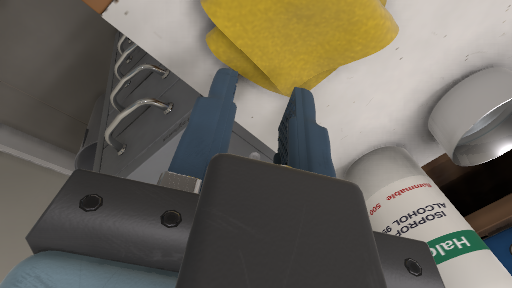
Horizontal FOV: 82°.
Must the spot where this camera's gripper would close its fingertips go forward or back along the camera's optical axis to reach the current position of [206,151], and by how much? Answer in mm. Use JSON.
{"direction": "back", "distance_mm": 58}

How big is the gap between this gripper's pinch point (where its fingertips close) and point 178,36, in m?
0.057

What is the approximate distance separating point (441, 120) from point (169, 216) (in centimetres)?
25.7

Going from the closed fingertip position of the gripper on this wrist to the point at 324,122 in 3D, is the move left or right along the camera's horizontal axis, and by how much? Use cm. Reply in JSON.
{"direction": "right", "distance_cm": 5.4}

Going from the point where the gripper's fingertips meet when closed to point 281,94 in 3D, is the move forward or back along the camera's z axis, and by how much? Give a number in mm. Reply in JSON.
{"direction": "forward", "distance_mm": 34}

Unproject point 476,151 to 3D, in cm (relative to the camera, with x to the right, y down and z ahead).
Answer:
(20.8, 0.7, 27.9)

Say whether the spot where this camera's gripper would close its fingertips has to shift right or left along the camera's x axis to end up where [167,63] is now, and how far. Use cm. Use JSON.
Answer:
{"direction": "left", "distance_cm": 5.3}

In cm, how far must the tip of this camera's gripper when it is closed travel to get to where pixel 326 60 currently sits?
4.5

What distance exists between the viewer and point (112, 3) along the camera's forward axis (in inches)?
5.60

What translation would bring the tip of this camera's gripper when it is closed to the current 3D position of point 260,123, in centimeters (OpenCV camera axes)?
(0.1, 0.7, 6.6)

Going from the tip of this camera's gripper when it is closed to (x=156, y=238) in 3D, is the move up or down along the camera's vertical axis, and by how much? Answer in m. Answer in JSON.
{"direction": "down", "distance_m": 0.043}

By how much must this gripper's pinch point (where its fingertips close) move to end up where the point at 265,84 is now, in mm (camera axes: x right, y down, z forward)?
(4, -13, 22)

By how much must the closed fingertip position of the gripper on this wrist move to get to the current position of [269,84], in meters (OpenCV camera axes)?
(0.006, -0.013, 0.022)

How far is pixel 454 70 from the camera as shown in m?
0.235

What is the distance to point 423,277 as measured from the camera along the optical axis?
7.3 cm

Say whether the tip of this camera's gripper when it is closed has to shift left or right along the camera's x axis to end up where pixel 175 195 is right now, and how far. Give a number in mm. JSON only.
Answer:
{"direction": "left", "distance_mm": 22}

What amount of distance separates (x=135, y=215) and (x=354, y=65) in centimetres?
18.4

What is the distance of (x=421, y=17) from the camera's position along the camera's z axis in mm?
192

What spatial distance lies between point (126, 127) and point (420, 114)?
17.53 inches

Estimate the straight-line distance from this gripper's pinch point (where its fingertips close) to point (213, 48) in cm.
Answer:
3.7
